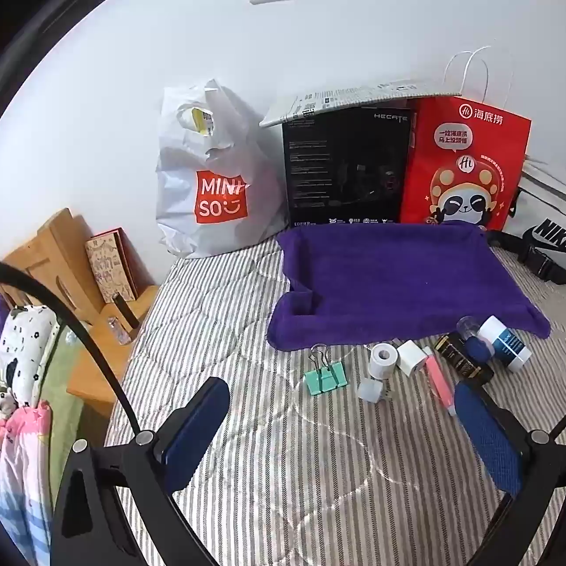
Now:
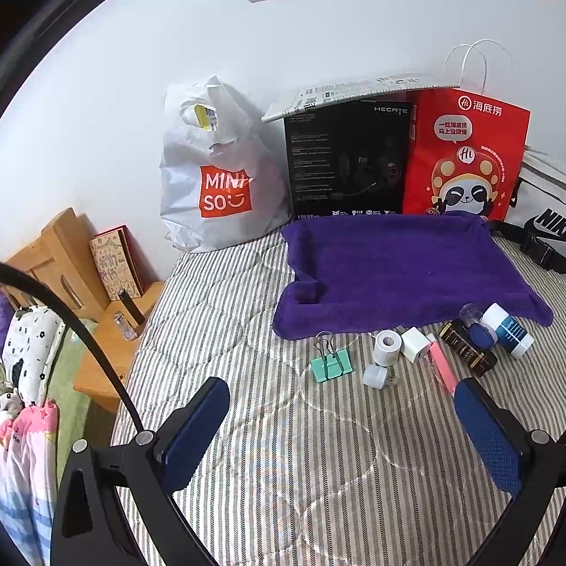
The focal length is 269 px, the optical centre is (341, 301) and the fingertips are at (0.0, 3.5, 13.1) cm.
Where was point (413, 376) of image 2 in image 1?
[409, 390]
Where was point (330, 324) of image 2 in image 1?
[325, 336]
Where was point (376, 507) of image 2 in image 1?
[370, 521]
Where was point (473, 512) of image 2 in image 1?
[468, 527]
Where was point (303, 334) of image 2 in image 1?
[298, 345]
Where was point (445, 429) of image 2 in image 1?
[441, 443]
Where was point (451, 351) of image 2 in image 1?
[448, 364]
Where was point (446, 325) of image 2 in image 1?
[443, 338]
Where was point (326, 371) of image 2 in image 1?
[320, 384]
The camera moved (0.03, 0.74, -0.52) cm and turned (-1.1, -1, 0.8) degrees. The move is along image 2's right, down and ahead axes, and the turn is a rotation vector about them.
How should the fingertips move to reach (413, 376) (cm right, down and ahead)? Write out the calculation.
Same point in image 1: (409, 390)
Lens distortion: small
Without the rotation = (409, 390) rotated by (1.1, 1, -0.8) degrees = (415, 384)
Shift in y = 384 - 376 = 8 px, too small to triangulate
Estimated depth: about 28.3 cm
Right of the camera: about 8.1 cm
Down from the camera: about 8.4 cm
Offset = (right, down, depth) - fingertips = (8.1, 8.4, 28.3) - (0.0, 3.5, 13.1) = (8.1, 4.9, 15.2) cm
Between the fingers? no
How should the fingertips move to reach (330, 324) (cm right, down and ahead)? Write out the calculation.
Same point in image 1: (325, 336)
Lens distortion: small
Without the rotation = (325, 336) rotated by (1.1, 1, -0.8) degrees = (330, 331)
Shift in y = 331 - 324 = 7 px, too small to triangulate
Estimated depth: about 31.7 cm
Right of the camera = (x - centre x) * depth / focal length = (330 - 341) * 31.7 / 269 = -1.3 cm
Down from the camera = (y - centre y) * depth / focal length = (324 - 301) * 31.7 / 269 = 2.7 cm
Offset = (right, down, depth) - fingertips = (-1.3, 2.7, 31.7) - (0.0, 3.5, 13.1) = (-1.3, -0.8, 18.6) cm
Between the fingers? no
